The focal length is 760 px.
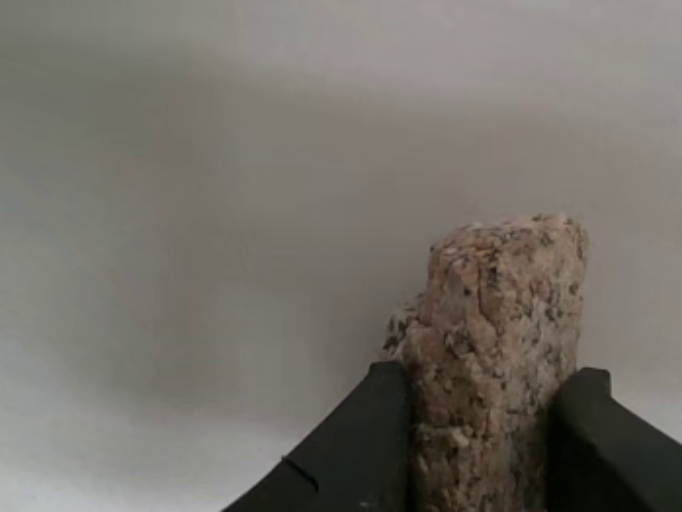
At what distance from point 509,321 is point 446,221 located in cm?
4.4

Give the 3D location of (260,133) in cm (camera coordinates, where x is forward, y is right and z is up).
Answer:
(13.7, -1.4, 2.2)

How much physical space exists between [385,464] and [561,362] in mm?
36

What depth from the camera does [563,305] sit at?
9.9 centimetres

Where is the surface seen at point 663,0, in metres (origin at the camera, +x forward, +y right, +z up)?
(0.135, 0.060, 0.047)

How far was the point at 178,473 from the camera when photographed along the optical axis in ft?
0.434

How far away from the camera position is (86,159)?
139 mm

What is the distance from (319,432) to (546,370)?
1.27 inches

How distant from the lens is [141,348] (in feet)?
0.443

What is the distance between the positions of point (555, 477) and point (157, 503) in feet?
0.239

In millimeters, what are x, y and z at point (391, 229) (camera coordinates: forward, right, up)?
(135, 9, 5)

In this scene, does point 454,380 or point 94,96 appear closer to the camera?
point 454,380

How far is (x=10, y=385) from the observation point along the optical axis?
0.444 ft

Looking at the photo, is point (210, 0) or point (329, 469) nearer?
point (329, 469)

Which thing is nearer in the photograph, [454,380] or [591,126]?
[454,380]

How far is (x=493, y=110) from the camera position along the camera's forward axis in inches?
5.34

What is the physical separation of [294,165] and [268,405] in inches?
1.67

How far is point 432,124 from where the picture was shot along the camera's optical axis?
0.446 ft

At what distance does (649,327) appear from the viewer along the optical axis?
130mm

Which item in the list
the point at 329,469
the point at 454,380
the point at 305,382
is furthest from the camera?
the point at 305,382

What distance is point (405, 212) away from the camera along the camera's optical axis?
0.442 ft

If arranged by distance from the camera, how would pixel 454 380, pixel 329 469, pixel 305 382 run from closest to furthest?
1. pixel 329 469
2. pixel 454 380
3. pixel 305 382
